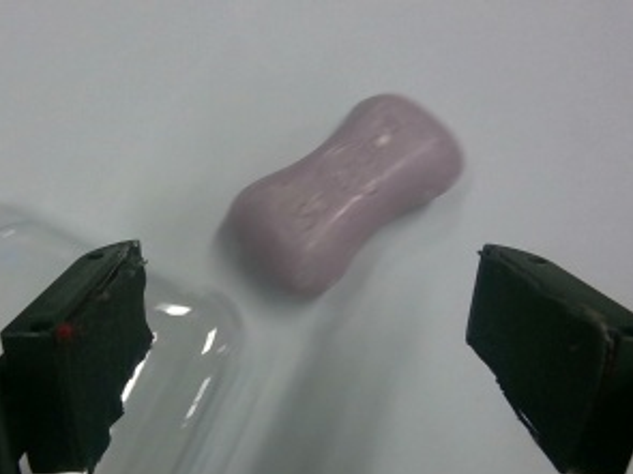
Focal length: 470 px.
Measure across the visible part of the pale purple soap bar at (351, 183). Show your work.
Physical size ≈ 9.0 cm
Edges: (256, 263), (433, 116)
Size in the image = √((433 - 256)² + (263 - 116)²) = 230 px
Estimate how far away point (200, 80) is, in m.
0.230
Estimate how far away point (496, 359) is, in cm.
9.0
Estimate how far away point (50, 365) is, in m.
0.066
